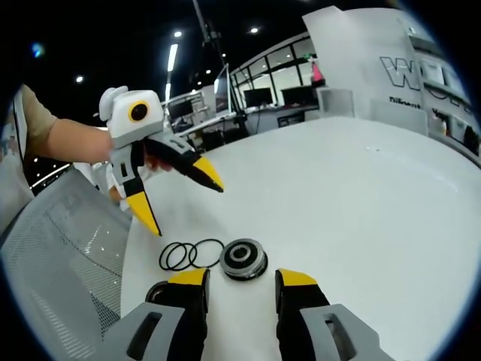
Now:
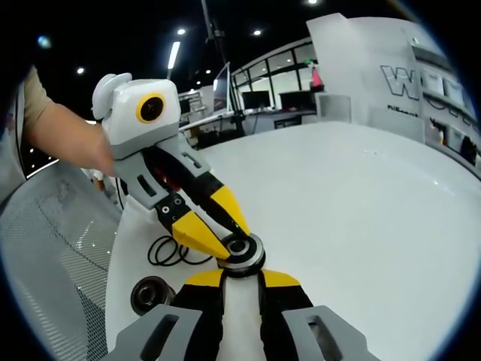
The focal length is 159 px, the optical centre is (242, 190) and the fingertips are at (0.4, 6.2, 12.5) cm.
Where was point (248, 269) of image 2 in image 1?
[250, 273]
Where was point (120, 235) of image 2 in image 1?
[131, 241]
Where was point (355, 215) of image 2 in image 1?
[356, 216]
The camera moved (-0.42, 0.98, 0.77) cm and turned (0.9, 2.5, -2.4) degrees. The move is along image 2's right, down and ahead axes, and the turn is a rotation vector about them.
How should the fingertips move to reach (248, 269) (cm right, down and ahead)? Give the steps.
Same point in image 1: (250, 273)
Lens distortion: small
Corrected for the turn = (250, 273) rotated by (-0.9, -2.5, 2.4) degrees = (240, 276)
Parallax in x = 240 - 248 = -8 px, too small to triangulate
Depth by eye: about 11.4 cm
Right of the camera: about 0.4 cm
Down from the camera: about 6.1 cm
From the fingertips = (right, down, depth) - fingertips = (0.4, 6.1, 11.4) - (0.4, 6.2, 12.5) = (0.0, -0.1, -1.1) cm
Between the fingers? yes
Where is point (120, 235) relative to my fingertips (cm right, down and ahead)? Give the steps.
Same point in image 1: (131, 241)
Lens distortion: too large to triangulate
Depth by eye: about 19.2 cm
Right of the camera: about -19.4 cm
Down from the camera: about 7.0 cm
From the fingertips = (right, down, depth) - fingertips = (-19.4, 7.0, 19.2) - (0.4, 6.2, 12.5) = (-19.8, 0.8, 6.7) cm
Between the fingers? no
